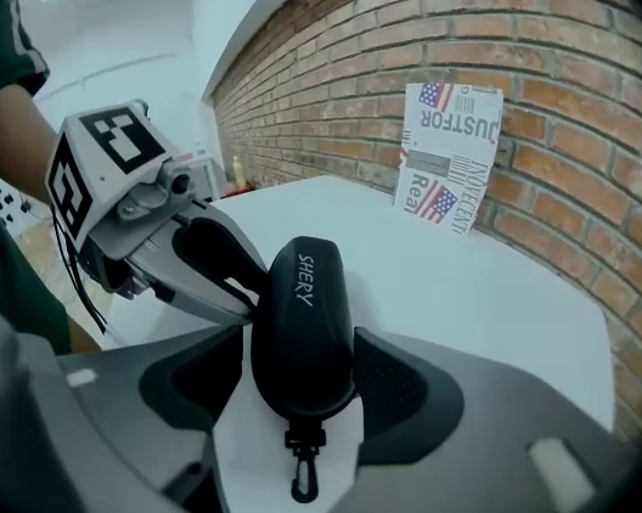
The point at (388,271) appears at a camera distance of 24.3 centimetres.
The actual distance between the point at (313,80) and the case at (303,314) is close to 72.2 centimetres.
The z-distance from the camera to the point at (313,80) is 46.7 centimetres.
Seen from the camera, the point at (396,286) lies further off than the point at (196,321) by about 5.5 centimetres.
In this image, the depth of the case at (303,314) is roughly 10.6 centimetres.
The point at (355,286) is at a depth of 22.5 centimetres.
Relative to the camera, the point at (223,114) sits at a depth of 139.7 centimetres.
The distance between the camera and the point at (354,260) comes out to 26.0 centimetres.
